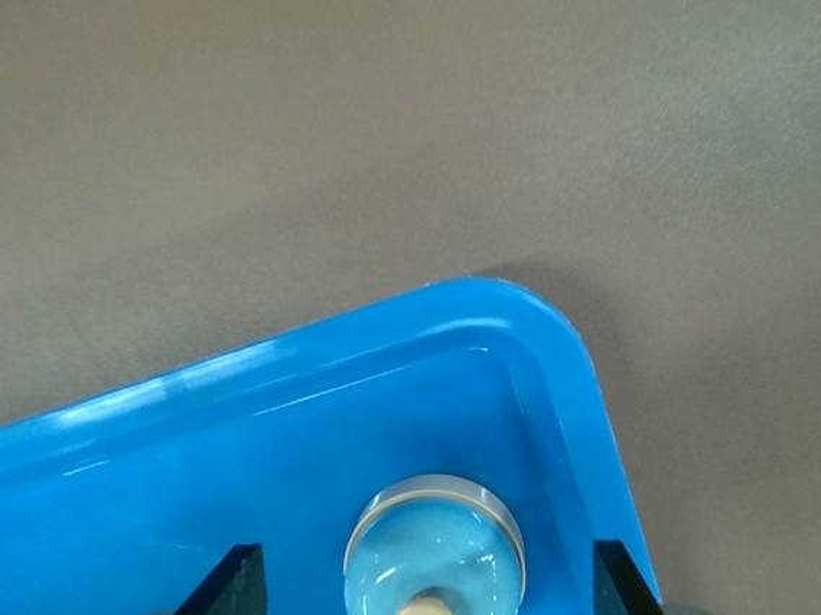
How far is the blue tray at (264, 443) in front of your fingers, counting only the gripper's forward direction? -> 4.0 centimeters or so.
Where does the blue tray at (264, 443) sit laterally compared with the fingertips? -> 6.1 centimeters to the left.
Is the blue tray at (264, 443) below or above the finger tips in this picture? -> In the picture, the blue tray at (264, 443) is above the finger tips.
